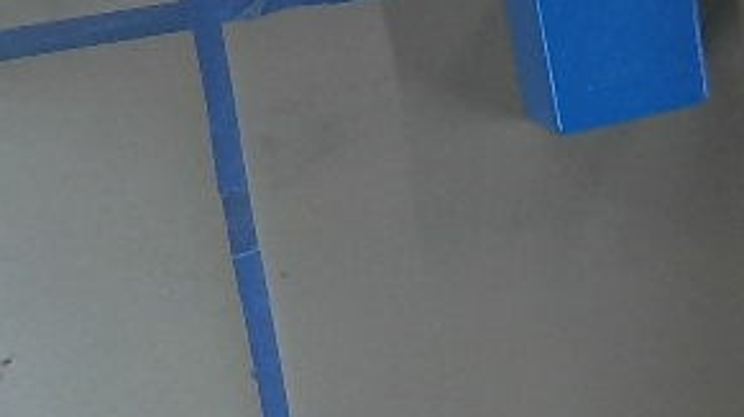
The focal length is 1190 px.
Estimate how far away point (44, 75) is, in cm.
40.8
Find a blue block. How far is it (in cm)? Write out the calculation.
Location: (607, 31)
Opposite edges: (518, 60), (698, 22)
Size in pixels = √((698 − 518)² + (60 − 22)²) = 184 px
Actual size ≈ 5.8 cm
Depth = focal length × actual size ÷ size in pixels = 1190 × 5.8 ÷ 184 = 37.5 cm
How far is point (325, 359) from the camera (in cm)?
44.3
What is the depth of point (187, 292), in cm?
43.3
